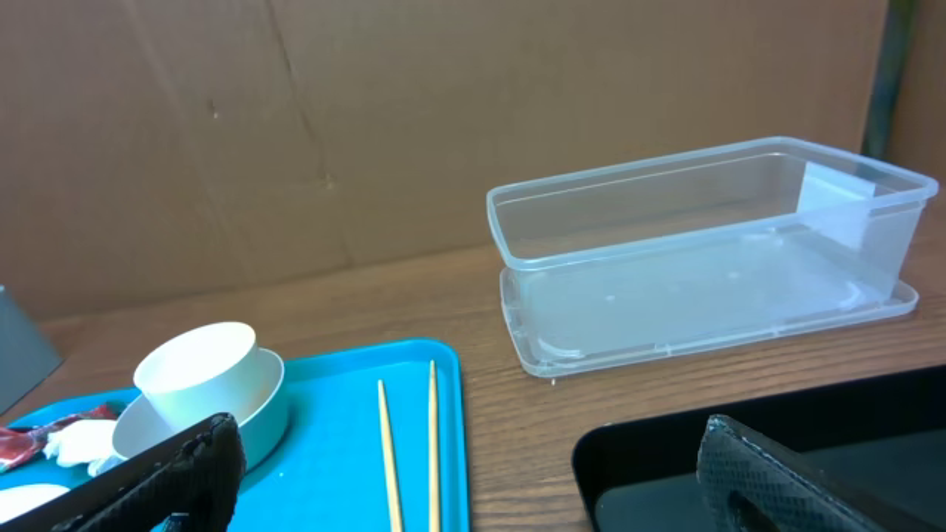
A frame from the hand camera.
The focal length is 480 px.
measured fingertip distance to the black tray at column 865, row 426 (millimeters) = 299
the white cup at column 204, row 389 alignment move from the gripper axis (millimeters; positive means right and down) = (-171, 129)
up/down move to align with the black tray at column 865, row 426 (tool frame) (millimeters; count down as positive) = 129
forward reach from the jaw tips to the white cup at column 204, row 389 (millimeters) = 172
